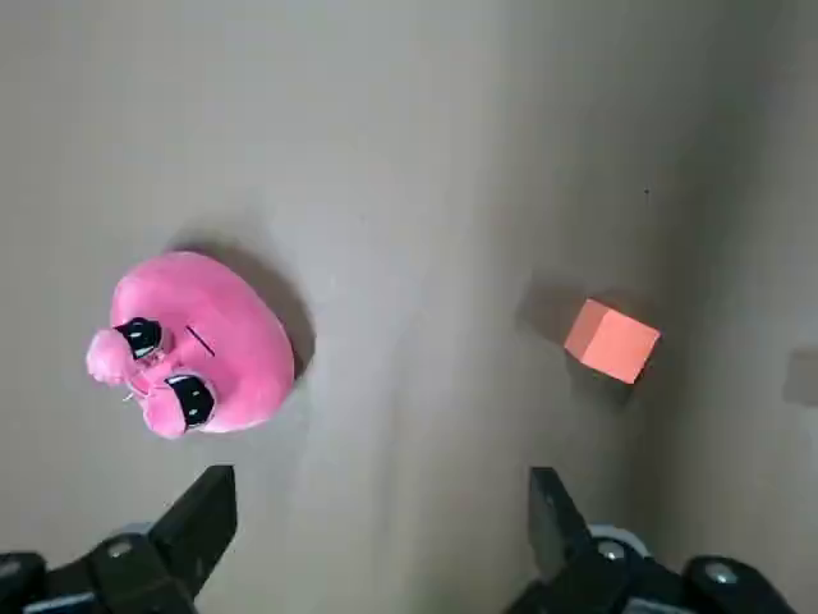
Operator: Looking at this frame, should the TCP go left to align with the orange block?
Robot: No
Operator: Along the gripper's pointing direction, how far is the fingertip plane from the orange block? Round it.
Robot: 14 inches
